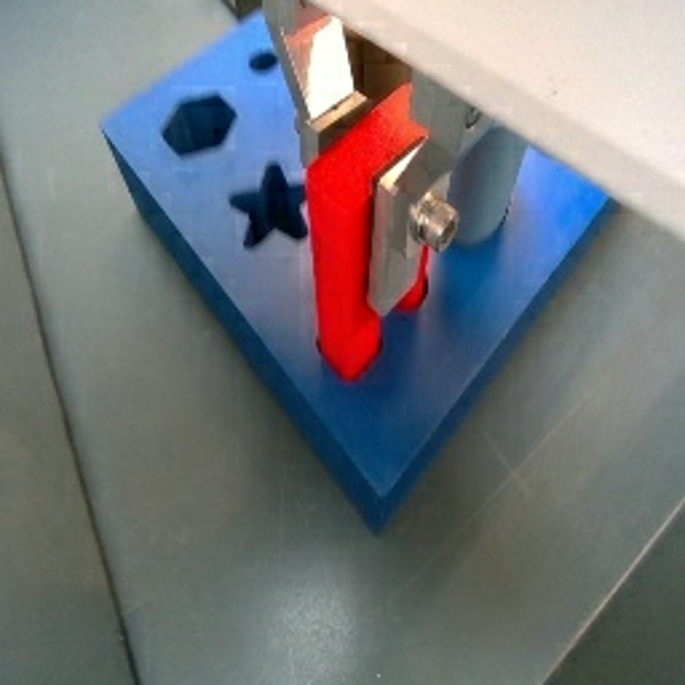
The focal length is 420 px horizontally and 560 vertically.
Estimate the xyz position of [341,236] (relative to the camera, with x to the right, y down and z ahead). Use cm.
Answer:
(0.2, -2.4, 12.6)

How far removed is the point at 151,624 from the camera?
0.595 feet

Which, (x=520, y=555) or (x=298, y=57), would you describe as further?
(x=520, y=555)

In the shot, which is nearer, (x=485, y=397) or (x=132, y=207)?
(x=485, y=397)

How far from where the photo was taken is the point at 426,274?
18.9 centimetres

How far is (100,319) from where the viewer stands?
0.25 metres

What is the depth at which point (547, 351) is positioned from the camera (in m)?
0.23

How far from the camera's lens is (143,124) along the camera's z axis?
239mm

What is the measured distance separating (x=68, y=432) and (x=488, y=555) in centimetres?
21.5

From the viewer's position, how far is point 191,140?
260mm

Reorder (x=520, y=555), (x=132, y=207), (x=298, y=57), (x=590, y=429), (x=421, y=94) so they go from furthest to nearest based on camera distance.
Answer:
(x=132, y=207)
(x=590, y=429)
(x=520, y=555)
(x=298, y=57)
(x=421, y=94)

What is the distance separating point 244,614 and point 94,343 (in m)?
0.15

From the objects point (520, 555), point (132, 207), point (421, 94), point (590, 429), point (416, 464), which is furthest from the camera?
point (132, 207)

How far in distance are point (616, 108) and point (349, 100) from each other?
3.54 inches

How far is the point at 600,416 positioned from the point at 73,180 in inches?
13.89

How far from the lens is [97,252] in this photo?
0.881ft

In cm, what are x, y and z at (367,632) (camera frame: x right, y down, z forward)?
(1.4, 9.2, 17.7)

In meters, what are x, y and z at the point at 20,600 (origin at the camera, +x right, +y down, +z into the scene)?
(-0.121, 0.074, 0.160)

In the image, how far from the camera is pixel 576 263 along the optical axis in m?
0.25

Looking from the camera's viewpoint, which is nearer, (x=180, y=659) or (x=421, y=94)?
(x=421, y=94)

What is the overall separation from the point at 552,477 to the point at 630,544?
37mm

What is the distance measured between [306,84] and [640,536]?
0.20 meters

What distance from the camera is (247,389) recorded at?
22.5cm
